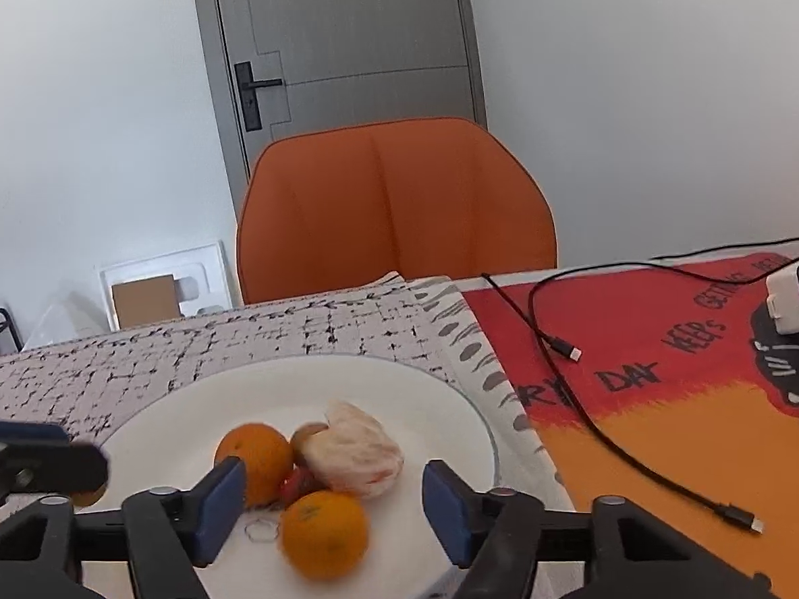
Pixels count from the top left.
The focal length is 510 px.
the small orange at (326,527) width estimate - 35 mm
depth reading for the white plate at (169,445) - 278 mm
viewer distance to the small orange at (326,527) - 188 mm
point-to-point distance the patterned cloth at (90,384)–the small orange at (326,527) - 308 mm
